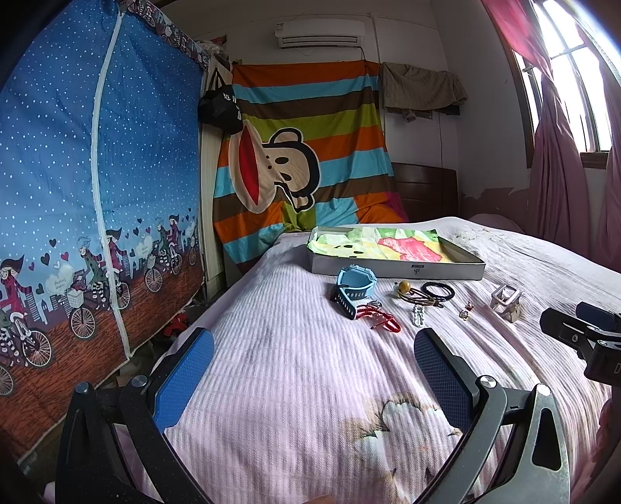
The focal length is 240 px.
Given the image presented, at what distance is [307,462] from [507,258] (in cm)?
58.5

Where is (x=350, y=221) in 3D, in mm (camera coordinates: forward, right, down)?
(1433, 236, -241)

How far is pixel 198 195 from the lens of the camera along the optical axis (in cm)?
113.3

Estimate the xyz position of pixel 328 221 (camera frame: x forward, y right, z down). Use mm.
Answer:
(1455, 102, -248)

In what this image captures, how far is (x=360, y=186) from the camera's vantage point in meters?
1.589

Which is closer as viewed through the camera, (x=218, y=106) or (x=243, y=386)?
(x=243, y=386)

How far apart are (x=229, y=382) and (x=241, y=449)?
0.056 m

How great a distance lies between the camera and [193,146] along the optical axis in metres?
1.019

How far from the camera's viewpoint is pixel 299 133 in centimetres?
161.6

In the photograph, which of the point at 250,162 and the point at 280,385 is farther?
the point at 250,162

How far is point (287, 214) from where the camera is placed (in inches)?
57.64

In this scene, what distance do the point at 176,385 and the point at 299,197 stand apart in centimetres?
157.1

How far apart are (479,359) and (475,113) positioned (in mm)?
2116

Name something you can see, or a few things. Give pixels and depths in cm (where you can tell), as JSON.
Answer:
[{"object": "floor", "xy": [143, 352], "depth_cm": 77.7}, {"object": "watch", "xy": [355, 289]}, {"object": "blue fabric wardrobe", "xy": [97, 194]}]

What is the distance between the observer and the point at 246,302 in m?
0.281

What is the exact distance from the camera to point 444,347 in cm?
8.8

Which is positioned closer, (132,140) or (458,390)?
(458,390)

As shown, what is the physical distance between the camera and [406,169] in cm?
172.9
